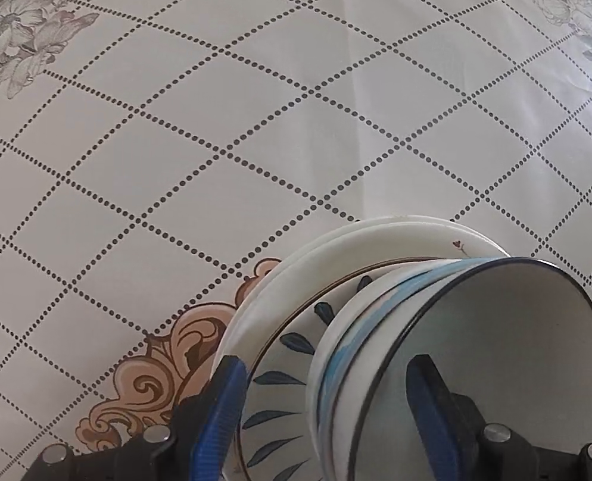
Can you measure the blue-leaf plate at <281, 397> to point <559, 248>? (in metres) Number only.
0.222
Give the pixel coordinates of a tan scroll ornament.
<156, 385>
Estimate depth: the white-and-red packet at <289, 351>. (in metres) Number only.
white-and-red packet not found
